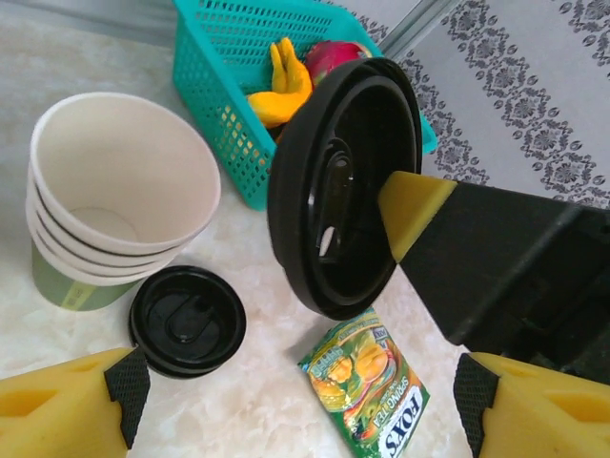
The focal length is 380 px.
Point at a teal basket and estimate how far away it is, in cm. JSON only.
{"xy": [225, 37], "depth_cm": 45.5}
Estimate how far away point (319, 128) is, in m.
0.098
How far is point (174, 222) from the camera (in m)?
0.227
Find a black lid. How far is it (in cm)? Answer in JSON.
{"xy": [355, 134], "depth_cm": 15.6}
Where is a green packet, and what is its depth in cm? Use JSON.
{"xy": [363, 381], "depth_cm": 37.8}
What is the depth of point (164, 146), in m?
0.219
